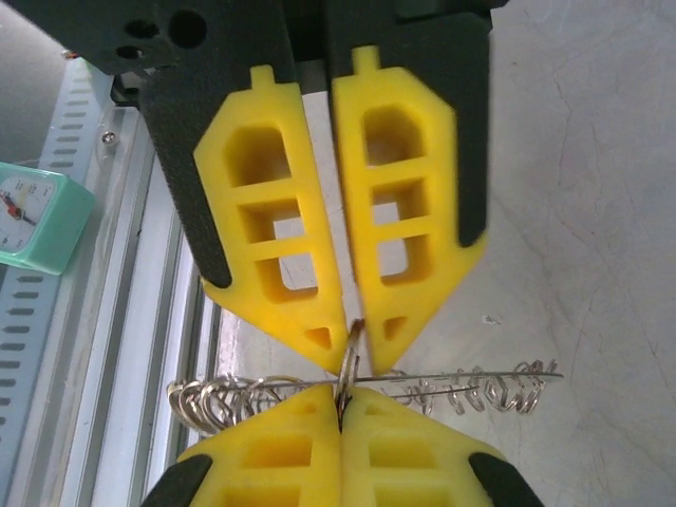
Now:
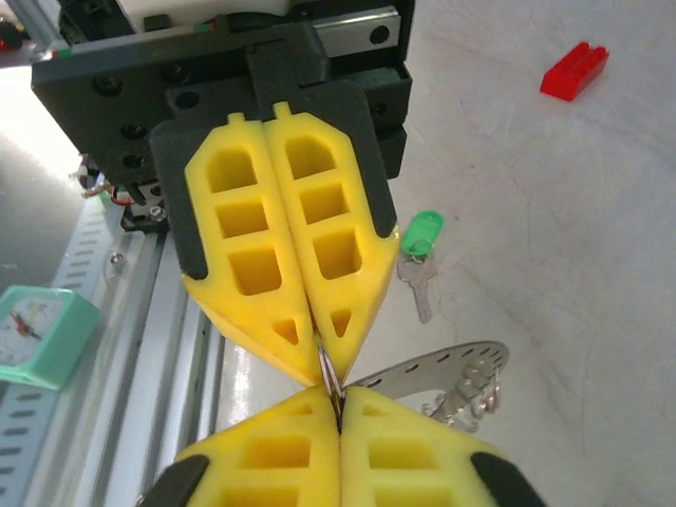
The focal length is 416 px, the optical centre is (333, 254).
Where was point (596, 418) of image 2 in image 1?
[589, 350]
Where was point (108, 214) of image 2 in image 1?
[95, 82]
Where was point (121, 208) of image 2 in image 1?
[110, 77]
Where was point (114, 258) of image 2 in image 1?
[106, 137]
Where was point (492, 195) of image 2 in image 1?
[531, 103]
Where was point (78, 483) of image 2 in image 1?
[88, 364]
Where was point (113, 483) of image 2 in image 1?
[121, 367]
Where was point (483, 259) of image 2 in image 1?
[508, 176]
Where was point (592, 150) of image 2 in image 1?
[656, 56]
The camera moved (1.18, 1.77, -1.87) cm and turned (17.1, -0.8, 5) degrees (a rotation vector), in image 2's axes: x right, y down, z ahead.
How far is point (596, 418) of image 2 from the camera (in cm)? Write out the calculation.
Same point in image 1: (589, 350)
Lens distortion: small
Corrected for the turn = (589, 350) rotated by (-17.1, 0.8, -5) degrees = (642, 469)
Disparity in y = 469 - 418 = 51 px
Pixels from centre = 469 - 254 = 215 px
Depth = (focal length * move down - pixels from centre * move ahead) / disparity = (416 * 1.77 - 215 * (-1.87)) / 51 = (736.32 - (-402.05)) / 51 = 1138.37 / 51 = 22.3 cm
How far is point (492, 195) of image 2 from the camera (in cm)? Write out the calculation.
Same point in image 1: (531, 103)
Lens distortion: small
Corrected for the turn = (531, 103) rotated by (-17.1, 0.8, -5) degrees = (517, 217)
Disparity in x = 517 - 492 = 25 px
Pixels from centre = 517 - 333 = 184 px
Depth = (focal length * move right - pixels from centre * move ahead) / disparity = (416 * 1.18 - 184 * (-1.87)) / 25 = (490.88 - (-344.08)) / 25 = 834.96 / 25 = 33.4 cm
